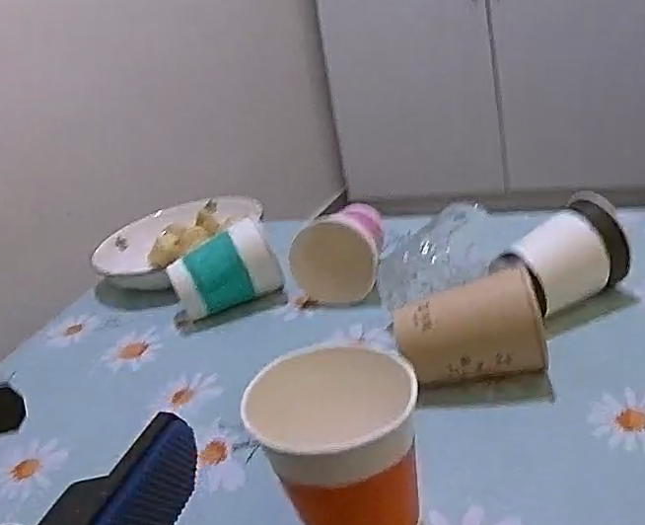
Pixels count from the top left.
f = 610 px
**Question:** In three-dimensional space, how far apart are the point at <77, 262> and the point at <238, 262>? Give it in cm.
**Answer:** 57.2 centimetres

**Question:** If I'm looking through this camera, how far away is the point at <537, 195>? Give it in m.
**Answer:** 1.693 metres

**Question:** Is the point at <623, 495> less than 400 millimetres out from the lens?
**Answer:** yes

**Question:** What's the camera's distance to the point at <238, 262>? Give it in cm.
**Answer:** 51.8 centimetres

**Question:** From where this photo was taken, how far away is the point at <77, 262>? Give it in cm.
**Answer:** 97.3 centimetres

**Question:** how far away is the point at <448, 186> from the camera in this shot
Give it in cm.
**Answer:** 179.3 centimetres

